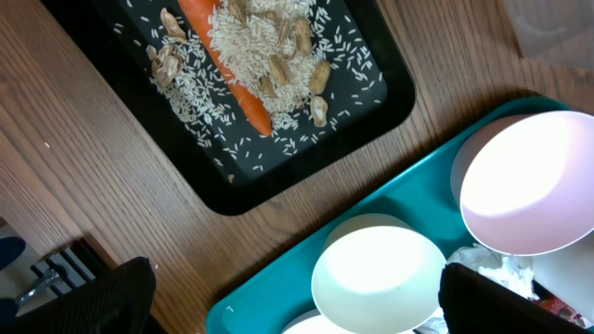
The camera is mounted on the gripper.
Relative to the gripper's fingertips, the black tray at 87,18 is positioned 16.1 centimetres to the left, 7.5 centimetres up and 18.5 centimetres forward.
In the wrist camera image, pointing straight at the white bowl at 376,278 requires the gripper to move down.
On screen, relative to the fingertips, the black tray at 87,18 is higher.
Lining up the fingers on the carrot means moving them 3.6 centimetres to the left and 1.0 centimetres up.
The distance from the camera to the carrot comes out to 24.1 centimetres.
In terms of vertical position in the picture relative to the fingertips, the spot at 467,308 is further down.
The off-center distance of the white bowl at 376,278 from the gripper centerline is 8.0 centimetres to the right.
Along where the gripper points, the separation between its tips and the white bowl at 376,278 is 15.6 centimetres.
